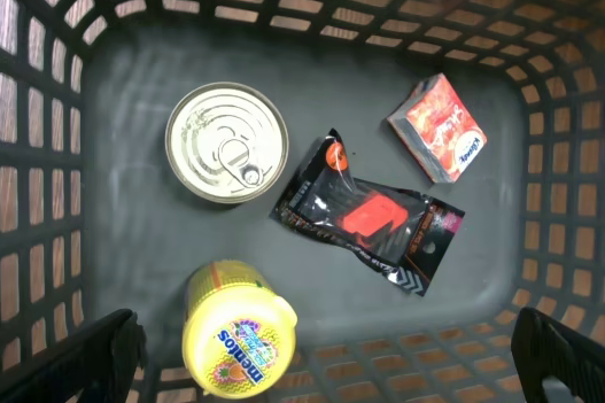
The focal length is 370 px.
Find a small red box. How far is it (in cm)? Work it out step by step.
Location: (442, 126)
Endpoints: (412, 92), (466, 167)
Span in pixels = sqrt((466 - 412)**2 + (167 - 92)**2) = 92 px
True span ~ 7.4 cm
Depth = focal length * true span / span in pixels = 370 * 7.4 / 92 = 29.8 cm
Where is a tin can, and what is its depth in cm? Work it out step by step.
Location: (226, 141)
Endpoints: (165, 143), (287, 143)
Span in pixels = 287 - 165 = 122 px
True span ~ 7.4 cm
Depth = focal length * true span / span in pixels = 370 * 7.4 / 122 = 22.4 cm
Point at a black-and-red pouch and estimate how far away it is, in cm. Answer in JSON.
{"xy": [369, 214], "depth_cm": 28.4}
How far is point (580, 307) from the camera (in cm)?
30.3
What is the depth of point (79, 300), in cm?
21.7
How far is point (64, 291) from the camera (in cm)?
19.7
